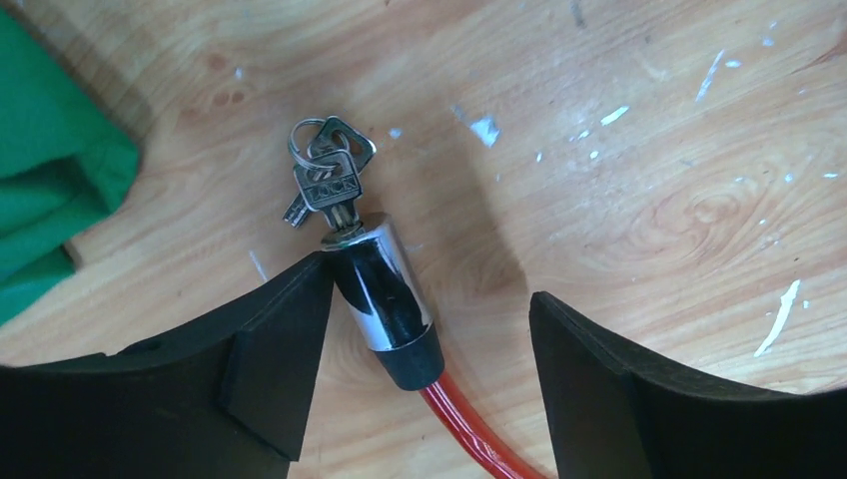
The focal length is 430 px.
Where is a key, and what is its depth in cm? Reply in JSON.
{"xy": [331, 192], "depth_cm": 13.4}
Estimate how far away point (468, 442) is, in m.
0.178
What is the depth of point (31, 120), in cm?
10.9
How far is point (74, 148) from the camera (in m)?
0.113
